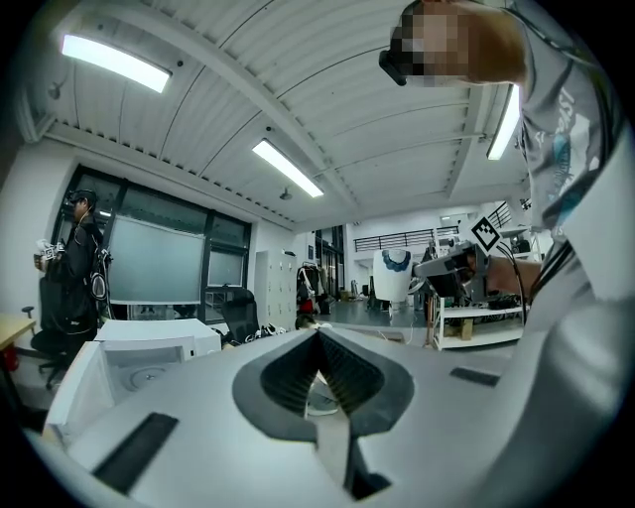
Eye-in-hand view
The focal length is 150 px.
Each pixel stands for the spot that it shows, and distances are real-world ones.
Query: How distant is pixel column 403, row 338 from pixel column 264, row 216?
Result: 399.2cm
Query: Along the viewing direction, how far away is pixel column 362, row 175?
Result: 227.7cm
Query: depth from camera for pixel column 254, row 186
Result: 250.4cm
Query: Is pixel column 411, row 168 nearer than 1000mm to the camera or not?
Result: no
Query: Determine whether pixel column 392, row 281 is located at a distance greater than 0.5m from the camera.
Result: no
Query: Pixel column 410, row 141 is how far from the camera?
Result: 149.8cm
